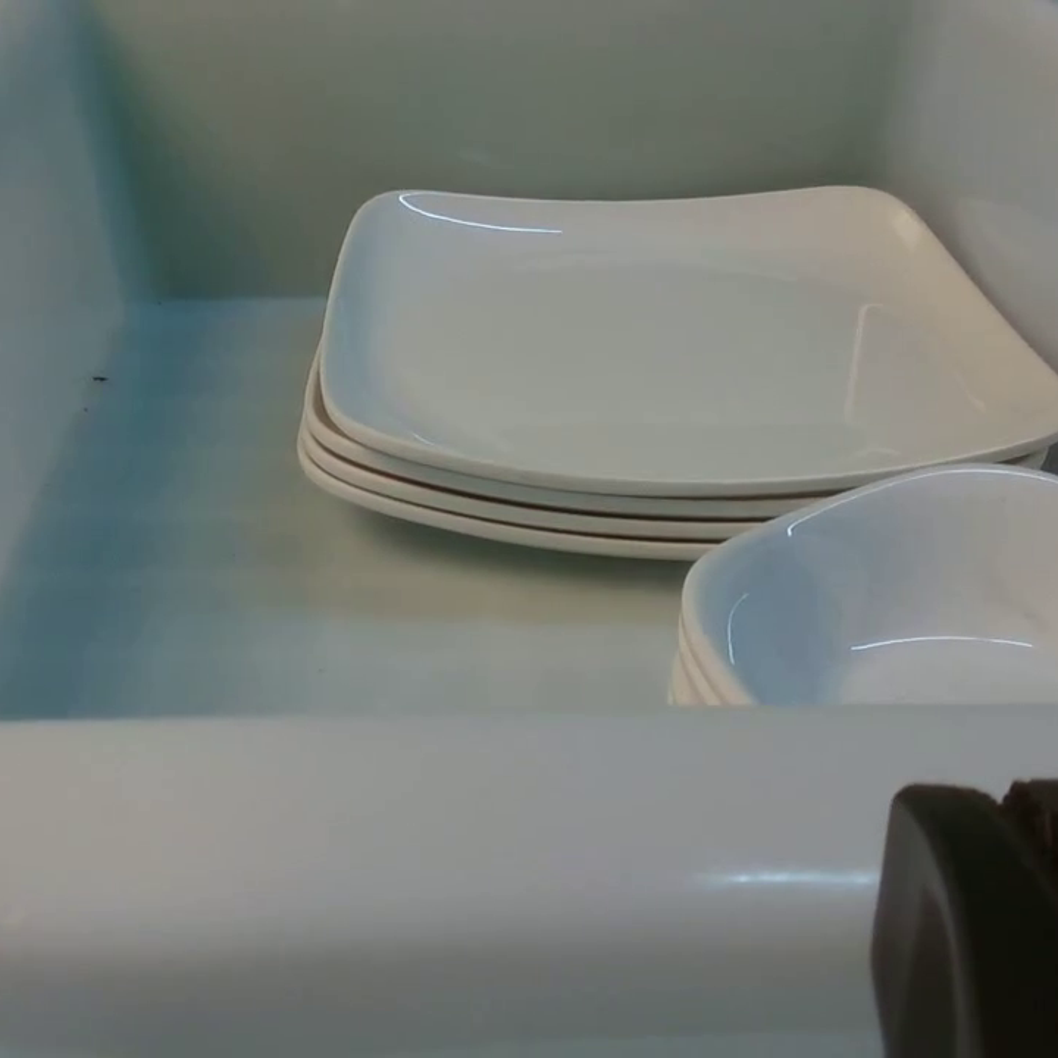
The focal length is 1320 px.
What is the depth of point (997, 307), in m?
0.48
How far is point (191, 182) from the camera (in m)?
0.56
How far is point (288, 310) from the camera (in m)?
0.59
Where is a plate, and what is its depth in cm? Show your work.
Location: (698, 347)
Edges: (323, 347), (1021, 340)
Size in the image = √((1021 − 323)² + (347 − 340)²) = 698 px
True size ≈ 23.4 cm
Distance = focal length × true size / size in the image = 1320 × 23.4 / 698 = 44.3 cm
